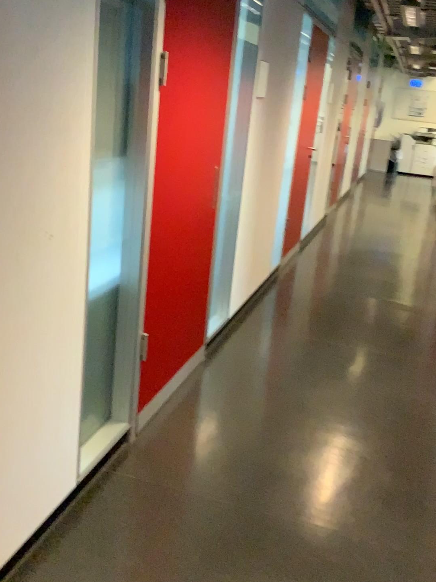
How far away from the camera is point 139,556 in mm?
2150

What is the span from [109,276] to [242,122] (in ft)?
5.28

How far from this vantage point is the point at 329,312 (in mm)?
4933

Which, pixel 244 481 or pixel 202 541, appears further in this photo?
pixel 244 481

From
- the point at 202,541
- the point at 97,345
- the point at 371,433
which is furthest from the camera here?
the point at 371,433

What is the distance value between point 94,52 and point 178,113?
2.66ft

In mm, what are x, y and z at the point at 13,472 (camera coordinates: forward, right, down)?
(1902, -602, 532)

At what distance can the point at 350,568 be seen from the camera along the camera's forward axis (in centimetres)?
220

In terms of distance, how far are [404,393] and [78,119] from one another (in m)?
2.46

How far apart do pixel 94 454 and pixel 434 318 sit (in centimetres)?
327

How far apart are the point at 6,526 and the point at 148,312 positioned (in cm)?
109

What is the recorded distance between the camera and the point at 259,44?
3.80m

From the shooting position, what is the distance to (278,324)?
4478 mm

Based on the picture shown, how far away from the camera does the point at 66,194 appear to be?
1924mm

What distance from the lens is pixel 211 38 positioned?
2.90 meters

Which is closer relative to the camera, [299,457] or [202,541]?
[202,541]

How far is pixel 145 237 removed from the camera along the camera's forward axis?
8.50 feet

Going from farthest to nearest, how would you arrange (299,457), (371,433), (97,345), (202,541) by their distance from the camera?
(371,433), (299,457), (97,345), (202,541)

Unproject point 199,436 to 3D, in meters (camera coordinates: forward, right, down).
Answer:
(2.94, -0.08, 0.66)

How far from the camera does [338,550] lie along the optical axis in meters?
2.28

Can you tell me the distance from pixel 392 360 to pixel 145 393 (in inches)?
70.3

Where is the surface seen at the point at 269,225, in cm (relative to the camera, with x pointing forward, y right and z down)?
(488, 39, -50)
